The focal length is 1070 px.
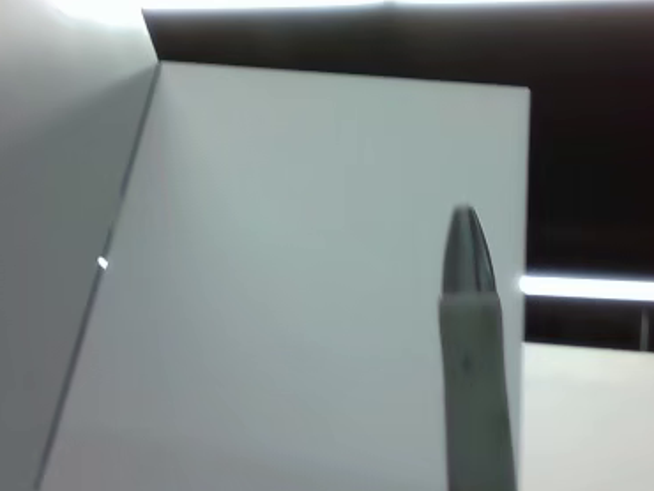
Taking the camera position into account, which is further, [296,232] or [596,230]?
[596,230]

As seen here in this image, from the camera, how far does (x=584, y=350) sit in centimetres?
338.7

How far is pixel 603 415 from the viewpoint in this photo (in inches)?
128.08

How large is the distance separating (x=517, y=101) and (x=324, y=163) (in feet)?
0.697

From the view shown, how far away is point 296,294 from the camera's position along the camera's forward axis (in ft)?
3.352

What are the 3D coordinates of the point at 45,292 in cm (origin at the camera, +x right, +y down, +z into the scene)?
(-24.5, 4.1, 92.6)

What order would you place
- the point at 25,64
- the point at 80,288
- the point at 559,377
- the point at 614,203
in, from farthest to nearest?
the point at 614,203 > the point at 559,377 > the point at 80,288 > the point at 25,64

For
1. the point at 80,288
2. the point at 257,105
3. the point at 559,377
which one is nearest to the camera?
the point at 80,288

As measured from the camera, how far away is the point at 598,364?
3355 millimetres

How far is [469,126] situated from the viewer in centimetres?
111.4

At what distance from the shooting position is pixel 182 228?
1.070m

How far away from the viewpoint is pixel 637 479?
313.2 cm

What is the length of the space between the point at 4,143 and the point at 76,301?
0.685ft

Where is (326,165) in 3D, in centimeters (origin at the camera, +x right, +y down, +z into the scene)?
(-0.1, -8.2, 109.8)

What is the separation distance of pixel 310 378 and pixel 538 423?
238.8cm

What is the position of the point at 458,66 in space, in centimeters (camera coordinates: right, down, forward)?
(46.9, -64.2, 385.8)

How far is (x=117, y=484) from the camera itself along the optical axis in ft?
3.045

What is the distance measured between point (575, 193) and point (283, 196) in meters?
3.440

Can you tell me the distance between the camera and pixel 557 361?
11.048 feet

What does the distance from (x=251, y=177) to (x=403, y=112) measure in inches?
6.89

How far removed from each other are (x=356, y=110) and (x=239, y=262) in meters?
0.217

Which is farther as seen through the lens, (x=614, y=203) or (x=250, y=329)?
(x=614, y=203)

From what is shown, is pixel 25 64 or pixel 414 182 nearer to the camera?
pixel 25 64
